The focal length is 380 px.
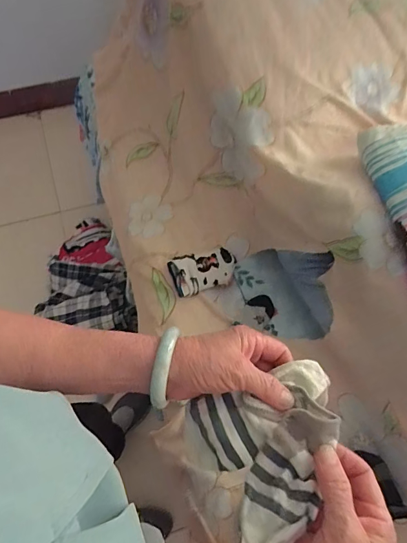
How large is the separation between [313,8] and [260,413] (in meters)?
0.79

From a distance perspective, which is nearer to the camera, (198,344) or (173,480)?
(198,344)

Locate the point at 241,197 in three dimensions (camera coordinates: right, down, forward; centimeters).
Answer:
(8.0, -15.7, 80.1)

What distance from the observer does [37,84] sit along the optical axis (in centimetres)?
147.5

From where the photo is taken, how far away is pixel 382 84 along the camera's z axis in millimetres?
742

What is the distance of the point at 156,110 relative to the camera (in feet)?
3.04

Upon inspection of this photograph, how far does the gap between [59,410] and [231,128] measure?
0.64 meters

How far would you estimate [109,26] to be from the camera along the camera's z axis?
1.09 metres

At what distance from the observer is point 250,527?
0.29m

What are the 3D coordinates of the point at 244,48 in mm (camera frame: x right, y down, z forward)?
(76, -412, 697)

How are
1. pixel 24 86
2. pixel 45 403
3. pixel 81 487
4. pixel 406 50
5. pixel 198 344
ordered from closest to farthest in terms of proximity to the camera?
1. pixel 81 487
2. pixel 45 403
3. pixel 198 344
4. pixel 406 50
5. pixel 24 86

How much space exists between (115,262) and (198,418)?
959mm

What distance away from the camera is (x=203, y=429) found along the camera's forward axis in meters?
0.34

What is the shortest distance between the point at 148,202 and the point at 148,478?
76.7 cm

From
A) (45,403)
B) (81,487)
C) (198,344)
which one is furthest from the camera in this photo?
(198,344)

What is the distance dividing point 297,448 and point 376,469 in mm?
445

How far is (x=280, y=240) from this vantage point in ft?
2.41

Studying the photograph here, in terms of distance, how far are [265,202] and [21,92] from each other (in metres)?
1.27

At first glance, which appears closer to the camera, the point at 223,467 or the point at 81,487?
the point at 81,487

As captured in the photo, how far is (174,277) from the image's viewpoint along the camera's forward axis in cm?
78.7

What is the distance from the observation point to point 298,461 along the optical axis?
0.31 m

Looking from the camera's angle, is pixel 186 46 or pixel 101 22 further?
pixel 101 22

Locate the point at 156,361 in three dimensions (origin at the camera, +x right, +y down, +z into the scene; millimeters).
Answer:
(-39, 73, 307)
